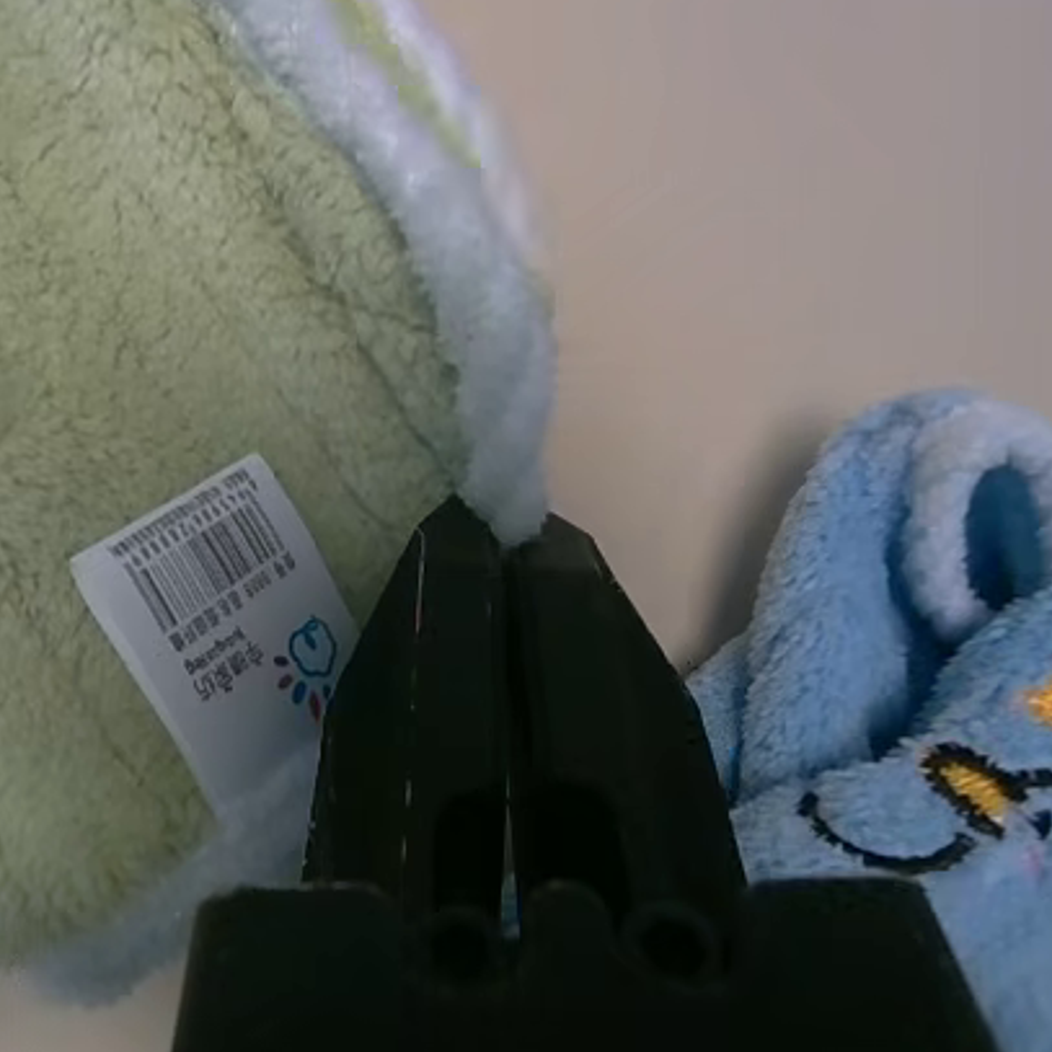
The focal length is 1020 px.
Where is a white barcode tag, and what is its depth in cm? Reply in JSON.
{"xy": [215, 608], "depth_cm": 12.5}
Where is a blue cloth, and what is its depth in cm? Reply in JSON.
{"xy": [942, 717], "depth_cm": 12.2}
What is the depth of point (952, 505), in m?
0.133
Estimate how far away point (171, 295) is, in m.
0.130
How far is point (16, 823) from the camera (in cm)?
11.4
